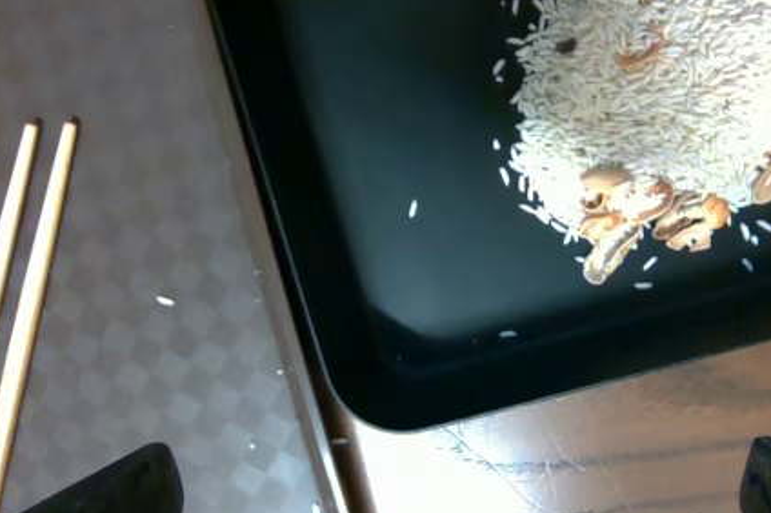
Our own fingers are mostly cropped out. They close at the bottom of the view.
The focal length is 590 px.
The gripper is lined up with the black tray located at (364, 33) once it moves 1.3 inches left and 2.5 inches up.
